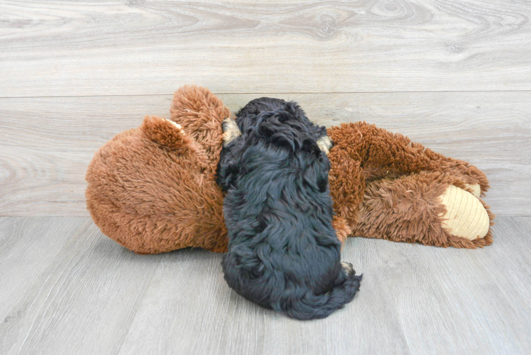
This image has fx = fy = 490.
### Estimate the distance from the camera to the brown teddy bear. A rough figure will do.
71 cm

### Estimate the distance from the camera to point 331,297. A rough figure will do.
60 cm

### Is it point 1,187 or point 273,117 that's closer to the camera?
Point 273,117

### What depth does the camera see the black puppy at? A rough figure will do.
59 cm

